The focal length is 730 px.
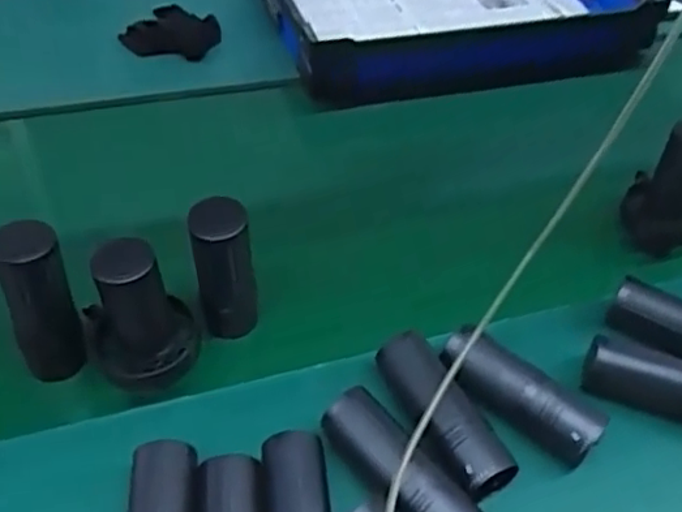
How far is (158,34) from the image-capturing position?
111.2cm

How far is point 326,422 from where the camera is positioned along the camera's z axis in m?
0.662

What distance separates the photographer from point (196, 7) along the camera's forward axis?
1.235 metres

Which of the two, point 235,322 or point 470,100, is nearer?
point 235,322

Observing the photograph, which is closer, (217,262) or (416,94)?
(217,262)

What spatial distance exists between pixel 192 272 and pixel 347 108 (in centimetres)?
33.7

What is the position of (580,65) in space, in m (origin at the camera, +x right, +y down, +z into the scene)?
(0.411, -0.326, 1.234)

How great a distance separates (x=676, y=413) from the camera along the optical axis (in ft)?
2.363

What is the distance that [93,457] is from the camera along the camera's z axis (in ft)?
2.197

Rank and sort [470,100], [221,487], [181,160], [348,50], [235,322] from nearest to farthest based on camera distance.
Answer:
[221,487]
[235,322]
[348,50]
[470,100]
[181,160]

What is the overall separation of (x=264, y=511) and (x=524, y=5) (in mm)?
1076

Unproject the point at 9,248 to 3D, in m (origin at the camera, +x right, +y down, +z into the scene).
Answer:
(-0.273, -0.007, 0.604)

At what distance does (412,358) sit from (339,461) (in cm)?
12.3

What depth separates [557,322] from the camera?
806mm

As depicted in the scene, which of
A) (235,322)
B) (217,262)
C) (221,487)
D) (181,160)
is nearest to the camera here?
(221,487)

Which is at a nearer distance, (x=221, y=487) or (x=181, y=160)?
(x=221, y=487)

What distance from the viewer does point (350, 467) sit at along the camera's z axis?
0.630 m

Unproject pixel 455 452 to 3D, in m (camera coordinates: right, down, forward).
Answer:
(0.102, 0.174, 0.644)

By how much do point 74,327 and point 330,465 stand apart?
26.6cm

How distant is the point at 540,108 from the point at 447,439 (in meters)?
0.738

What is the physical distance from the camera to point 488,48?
1.127m

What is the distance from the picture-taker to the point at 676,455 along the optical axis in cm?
70.6

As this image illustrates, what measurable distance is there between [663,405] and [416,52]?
2.045 ft
